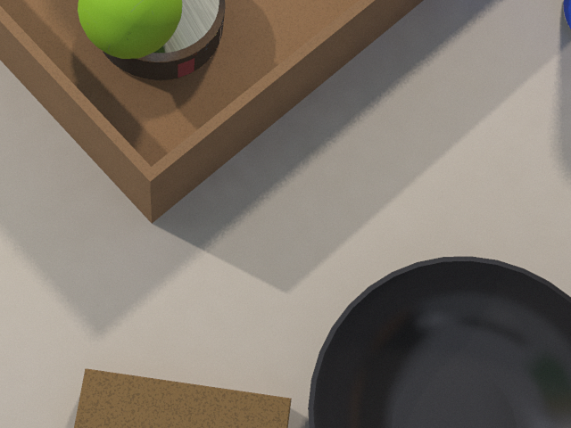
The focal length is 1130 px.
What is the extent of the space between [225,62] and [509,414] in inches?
11.35

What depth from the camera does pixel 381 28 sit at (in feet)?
2.46

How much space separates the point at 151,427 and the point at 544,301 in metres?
0.24

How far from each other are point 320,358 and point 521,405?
0.451 feet

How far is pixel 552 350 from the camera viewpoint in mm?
684

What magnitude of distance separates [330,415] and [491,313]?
0.393ft

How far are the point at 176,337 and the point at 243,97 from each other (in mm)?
151

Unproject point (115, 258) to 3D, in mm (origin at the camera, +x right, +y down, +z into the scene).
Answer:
(-105, 27, 696)

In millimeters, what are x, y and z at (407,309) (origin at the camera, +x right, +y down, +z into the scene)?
(74, 58, 683)

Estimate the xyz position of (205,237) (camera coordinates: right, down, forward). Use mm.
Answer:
(-50, 15, 706)

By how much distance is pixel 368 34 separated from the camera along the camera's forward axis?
0.74 m

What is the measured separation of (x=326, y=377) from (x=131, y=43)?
0.23 metres

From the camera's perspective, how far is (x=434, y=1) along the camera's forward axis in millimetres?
778

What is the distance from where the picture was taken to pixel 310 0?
2.510 ft

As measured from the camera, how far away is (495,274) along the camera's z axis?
0.67 meters

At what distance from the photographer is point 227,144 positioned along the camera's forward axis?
2.275ft

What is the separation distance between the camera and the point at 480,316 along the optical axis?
691 mm

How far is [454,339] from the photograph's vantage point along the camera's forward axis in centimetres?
69.4
